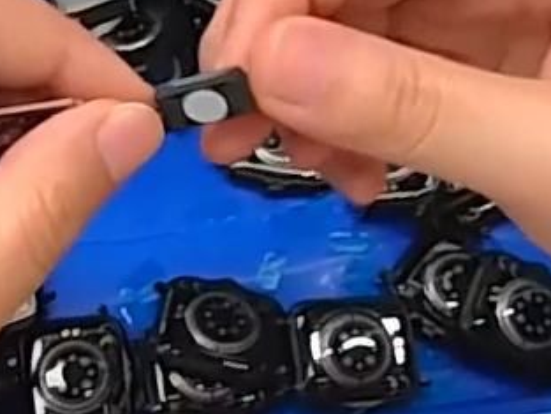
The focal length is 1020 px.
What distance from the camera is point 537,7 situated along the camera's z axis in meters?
0.184

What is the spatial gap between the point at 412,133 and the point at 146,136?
0.043 metres

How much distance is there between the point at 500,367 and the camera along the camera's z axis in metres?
0.347

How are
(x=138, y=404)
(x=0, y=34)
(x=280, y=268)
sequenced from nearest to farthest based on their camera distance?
(x=0, y=34) → (x=138, y=404) → (x=280, y=268)

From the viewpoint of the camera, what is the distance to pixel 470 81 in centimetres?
16.7

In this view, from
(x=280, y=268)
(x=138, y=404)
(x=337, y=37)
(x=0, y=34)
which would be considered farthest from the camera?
(x=280, y=268)

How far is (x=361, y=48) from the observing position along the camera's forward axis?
168 mm

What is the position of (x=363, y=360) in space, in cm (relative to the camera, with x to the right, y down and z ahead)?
(2.8, 4.9, 33.4)

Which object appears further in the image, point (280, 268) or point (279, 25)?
point (280, 268)

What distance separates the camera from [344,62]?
0.165 metres

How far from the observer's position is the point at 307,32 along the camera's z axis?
16.4 cm

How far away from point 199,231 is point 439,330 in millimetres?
89

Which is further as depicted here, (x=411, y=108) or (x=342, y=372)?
(x=342, y=372)

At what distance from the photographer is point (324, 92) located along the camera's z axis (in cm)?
16.5

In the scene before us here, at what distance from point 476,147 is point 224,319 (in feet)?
0.589

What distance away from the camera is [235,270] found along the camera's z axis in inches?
14.31

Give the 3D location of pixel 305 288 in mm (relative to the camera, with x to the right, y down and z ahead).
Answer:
(10, 28, 362)

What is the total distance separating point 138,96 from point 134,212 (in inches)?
7.94

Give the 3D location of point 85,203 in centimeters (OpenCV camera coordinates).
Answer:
(-2.9, -0.1, 15.4)

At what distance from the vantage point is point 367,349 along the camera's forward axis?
335mm

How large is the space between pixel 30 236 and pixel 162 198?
218mm

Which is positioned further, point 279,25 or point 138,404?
point 138,404
